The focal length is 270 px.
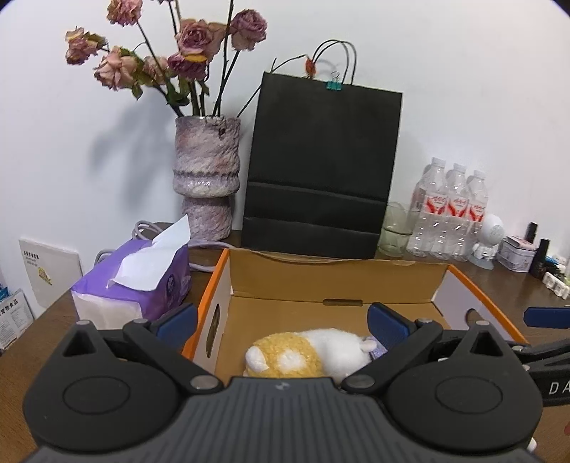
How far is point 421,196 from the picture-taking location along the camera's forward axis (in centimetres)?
52.4

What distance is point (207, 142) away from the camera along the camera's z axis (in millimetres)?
425

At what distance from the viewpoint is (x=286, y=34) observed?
0.442 m

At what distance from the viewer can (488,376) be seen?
1.90 inches

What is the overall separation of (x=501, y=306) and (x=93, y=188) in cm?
101.3

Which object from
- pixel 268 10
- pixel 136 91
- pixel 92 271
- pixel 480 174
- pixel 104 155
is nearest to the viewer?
pixel 92 271

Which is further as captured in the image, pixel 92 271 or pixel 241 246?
pixel 241 246

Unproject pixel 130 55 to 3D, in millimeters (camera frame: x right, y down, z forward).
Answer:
(-243, -293, 296)

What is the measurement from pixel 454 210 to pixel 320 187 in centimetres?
32.3

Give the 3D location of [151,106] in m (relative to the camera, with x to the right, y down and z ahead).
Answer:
(-0.311, -0.314, 0.519)

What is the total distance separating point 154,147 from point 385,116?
507 mm

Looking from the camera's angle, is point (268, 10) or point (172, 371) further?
point (268, 10)

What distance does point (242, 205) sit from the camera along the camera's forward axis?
1.874 ft

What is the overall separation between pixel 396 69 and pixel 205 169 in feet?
1.497

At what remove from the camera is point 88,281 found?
0.735ft

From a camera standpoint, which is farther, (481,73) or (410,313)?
(481,73)

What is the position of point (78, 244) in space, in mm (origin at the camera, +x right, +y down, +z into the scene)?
(-655, 17, 666)

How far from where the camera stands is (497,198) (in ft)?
1.762

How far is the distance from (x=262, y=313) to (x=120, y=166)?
21.18 inches

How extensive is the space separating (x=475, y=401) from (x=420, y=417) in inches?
0.62

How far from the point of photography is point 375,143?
1.376ft

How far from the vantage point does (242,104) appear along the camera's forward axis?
508 millimetres

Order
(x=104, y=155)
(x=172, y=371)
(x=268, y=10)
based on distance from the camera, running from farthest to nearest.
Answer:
(x=104, y=155) > (x=268, y=10) > (x=172, y=371)
